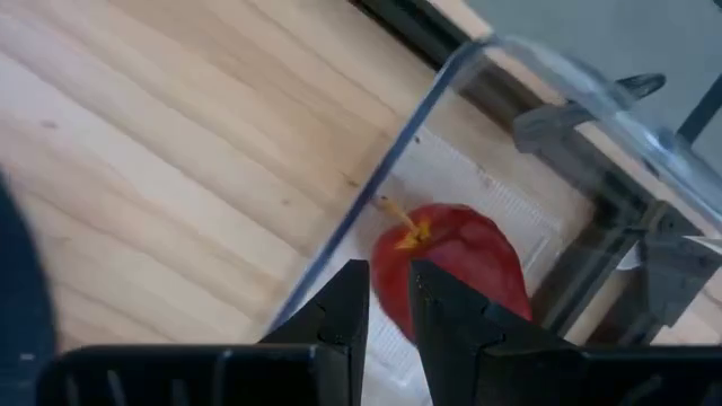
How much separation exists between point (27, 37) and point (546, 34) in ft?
0.979

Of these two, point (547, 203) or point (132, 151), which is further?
point (547, 203)

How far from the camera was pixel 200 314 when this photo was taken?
22.0 centimetres

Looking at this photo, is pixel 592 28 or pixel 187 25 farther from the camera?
pixel 592 28

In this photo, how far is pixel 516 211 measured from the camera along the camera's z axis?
0.237 metres

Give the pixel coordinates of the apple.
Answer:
(452, 271)

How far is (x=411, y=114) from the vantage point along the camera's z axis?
0.728 ft

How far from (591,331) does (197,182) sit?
27.1cm

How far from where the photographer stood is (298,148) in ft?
0.708

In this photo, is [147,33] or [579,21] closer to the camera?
[147,33]

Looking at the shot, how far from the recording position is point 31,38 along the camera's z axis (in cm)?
19.2

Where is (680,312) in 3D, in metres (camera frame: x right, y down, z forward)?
(0.219, 0.072, 0.245)

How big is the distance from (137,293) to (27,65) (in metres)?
0.136

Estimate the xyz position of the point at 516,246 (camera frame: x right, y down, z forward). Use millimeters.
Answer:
(104, 27, 239)

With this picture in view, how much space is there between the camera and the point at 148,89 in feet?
0.662

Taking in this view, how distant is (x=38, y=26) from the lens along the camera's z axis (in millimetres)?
191

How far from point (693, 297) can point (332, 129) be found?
0.266m

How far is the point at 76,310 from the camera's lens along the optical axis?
21.0cm
